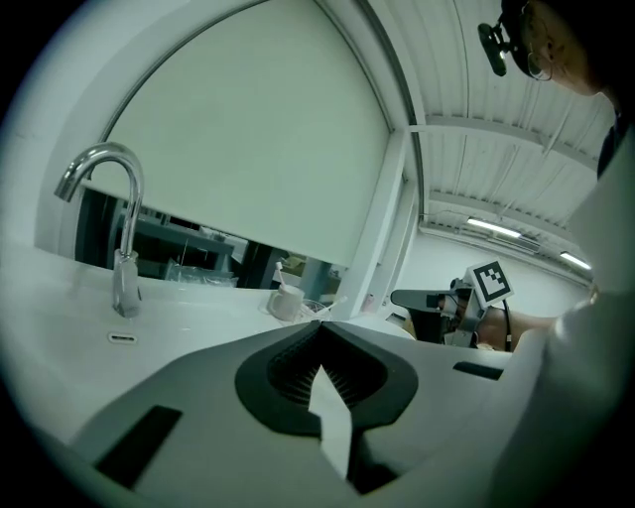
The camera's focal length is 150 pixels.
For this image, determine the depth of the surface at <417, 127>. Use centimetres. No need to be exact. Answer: Maybe 128 centimetres.
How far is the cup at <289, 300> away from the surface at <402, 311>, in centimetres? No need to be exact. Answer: That's roughly 440 centimetres.
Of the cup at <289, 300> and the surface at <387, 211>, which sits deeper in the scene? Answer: The surface at <387, 211> is further away.
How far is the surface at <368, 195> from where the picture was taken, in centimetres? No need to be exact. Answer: 129 centimetres.
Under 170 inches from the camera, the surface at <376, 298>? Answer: yes
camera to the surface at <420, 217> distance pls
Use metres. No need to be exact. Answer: I'd estimate 3.70 metres.
